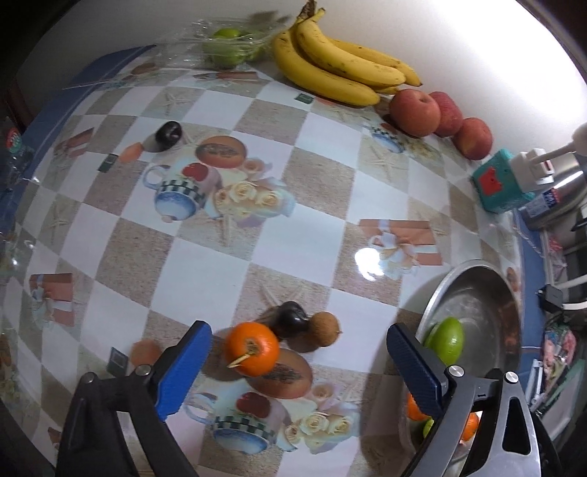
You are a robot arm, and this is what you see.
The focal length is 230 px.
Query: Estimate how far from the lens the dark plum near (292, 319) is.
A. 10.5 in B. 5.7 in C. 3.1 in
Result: B
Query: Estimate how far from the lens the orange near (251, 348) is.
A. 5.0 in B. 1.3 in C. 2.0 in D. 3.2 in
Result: A
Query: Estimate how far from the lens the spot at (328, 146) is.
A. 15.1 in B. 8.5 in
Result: B
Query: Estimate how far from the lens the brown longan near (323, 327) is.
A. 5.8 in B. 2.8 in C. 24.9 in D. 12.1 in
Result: A
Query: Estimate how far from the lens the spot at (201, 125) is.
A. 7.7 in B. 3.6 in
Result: A
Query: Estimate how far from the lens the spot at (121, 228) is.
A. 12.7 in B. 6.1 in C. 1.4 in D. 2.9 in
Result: B
